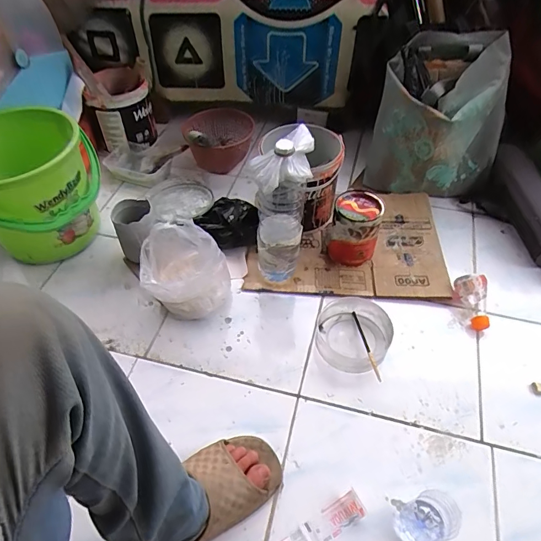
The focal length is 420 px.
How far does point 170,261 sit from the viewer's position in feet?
2.886

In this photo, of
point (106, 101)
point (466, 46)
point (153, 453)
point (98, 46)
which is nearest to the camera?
point (153, 453)

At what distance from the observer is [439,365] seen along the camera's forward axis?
795mm

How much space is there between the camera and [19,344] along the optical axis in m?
0.282

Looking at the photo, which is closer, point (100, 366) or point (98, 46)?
point (100, 366)

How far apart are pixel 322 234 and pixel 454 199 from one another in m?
0.380

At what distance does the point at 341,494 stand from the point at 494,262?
0.632 m

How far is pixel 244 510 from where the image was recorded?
1.894 ft

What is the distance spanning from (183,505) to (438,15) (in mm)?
1324

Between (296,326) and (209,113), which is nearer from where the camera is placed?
(296,326)

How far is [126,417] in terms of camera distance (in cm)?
41.1

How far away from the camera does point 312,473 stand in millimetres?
627

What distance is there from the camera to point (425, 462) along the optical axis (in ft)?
2.104

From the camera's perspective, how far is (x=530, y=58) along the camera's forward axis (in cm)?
105.8

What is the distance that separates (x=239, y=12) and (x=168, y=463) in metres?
1.274

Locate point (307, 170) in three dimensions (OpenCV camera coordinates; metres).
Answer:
(0.062, -0.170, 0.723)

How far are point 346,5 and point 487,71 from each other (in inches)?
17.37

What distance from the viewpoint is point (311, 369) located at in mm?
777

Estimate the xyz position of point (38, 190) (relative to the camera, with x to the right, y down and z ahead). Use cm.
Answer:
(-46.8, -16.1, 81.9)

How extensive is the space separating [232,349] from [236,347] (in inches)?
0.40

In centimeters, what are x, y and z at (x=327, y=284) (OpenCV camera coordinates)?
(12.1, 3.0, 91.0)

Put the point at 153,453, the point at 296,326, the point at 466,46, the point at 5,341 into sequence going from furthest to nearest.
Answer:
1. the point at 466,46
2. the point at 296,326
3. the point at 153,453
4. the point at 5,341

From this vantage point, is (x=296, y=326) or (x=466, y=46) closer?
(x=296, y=326)
